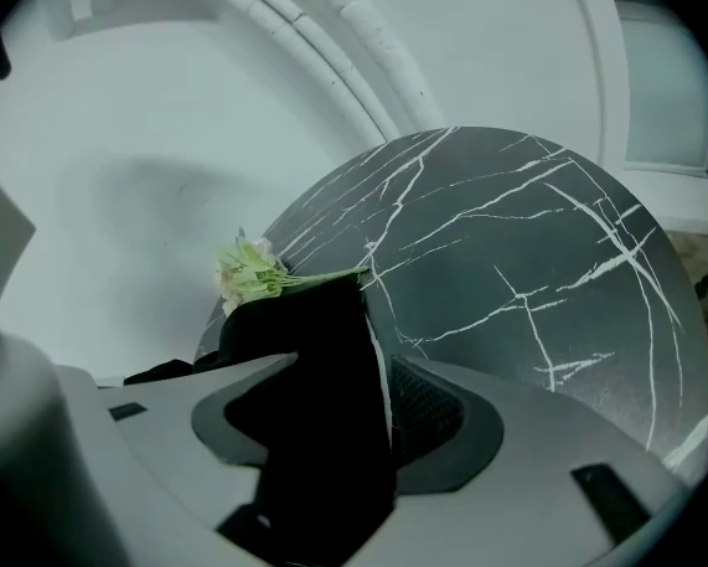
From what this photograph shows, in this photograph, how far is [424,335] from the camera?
0.118 meters

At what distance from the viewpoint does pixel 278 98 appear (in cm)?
51.3

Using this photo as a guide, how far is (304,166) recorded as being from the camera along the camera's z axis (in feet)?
2.128

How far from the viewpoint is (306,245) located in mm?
294

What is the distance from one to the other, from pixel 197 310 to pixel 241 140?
58.5cm

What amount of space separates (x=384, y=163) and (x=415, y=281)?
240 mm

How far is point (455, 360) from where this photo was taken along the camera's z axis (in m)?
0.098

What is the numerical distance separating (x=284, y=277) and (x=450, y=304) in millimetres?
208

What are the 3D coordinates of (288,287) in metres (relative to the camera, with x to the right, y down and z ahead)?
(-0.092, 0.006, 0.253)

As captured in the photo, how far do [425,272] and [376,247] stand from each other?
0.213 ft

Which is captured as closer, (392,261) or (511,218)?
(511,218)

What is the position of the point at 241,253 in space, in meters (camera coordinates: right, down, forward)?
(-0.187, -0.047, 0.277)

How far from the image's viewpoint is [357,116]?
427 millimetres

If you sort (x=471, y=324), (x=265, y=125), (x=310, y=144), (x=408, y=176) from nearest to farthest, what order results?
(x=471, y=324) → (x=408, y=176) → (x=265, y=125) → (x=310, y=144)

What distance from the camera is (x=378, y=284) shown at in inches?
6.40

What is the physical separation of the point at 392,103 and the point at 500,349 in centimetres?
60.3

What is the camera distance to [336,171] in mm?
409

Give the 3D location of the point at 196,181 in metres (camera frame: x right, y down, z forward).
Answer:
(-0.479, -0.303, 0.412)

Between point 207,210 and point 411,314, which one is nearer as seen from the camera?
point 411,314

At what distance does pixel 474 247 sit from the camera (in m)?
0.123

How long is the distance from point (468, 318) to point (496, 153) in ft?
0.581

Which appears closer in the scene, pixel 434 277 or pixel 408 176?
pixel 434 277

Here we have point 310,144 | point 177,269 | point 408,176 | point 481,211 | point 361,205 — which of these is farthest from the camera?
point 310,144
